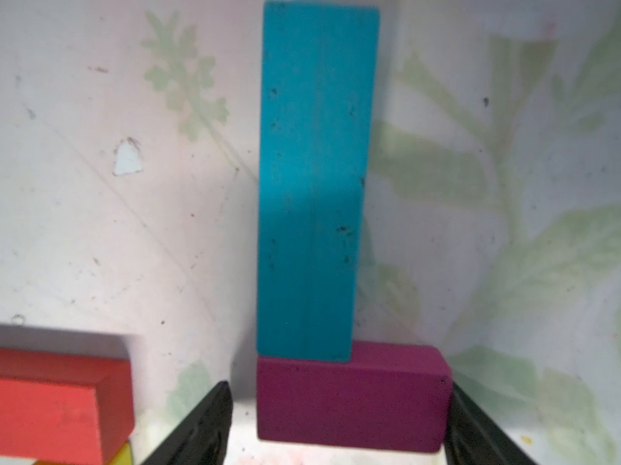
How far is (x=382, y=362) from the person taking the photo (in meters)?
0.080

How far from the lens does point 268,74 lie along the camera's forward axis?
0.068m

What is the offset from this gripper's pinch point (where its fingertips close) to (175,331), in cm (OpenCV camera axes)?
(-5.5, -1.9, 0.3)

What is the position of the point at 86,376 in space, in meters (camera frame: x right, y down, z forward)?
(-0.075, 0.045, 0.091)

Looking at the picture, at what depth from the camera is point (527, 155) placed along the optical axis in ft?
0.255

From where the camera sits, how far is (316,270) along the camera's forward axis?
0.075 meters

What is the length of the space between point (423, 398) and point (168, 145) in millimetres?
109

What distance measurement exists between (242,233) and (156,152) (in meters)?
0.037

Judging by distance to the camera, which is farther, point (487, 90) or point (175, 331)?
point (175, 331)

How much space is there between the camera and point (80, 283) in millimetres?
97

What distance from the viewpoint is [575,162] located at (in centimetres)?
7.7

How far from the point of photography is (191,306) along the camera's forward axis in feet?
0.312

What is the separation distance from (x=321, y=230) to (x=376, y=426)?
6.0 centimetres

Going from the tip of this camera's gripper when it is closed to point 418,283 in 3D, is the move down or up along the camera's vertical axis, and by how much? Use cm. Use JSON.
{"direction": "up", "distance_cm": 3.7}

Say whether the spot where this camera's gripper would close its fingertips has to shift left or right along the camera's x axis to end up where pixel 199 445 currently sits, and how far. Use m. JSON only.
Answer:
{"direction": "left", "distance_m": 0.037}

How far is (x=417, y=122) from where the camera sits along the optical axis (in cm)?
7.9

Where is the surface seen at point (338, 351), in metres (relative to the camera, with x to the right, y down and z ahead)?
(0.009, 0.033, 0.078)

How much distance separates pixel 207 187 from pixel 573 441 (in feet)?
0.514

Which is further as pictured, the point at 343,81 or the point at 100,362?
the point at 100,362

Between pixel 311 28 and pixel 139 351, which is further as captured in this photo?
pixel 139 351

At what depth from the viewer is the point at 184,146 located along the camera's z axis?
8.7cm

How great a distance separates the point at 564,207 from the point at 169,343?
14.1 cm

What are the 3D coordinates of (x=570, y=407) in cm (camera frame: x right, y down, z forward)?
(9.4, 5.9, 8.8)

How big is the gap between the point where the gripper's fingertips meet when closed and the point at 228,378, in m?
0.036

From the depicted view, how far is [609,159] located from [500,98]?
3.8cm
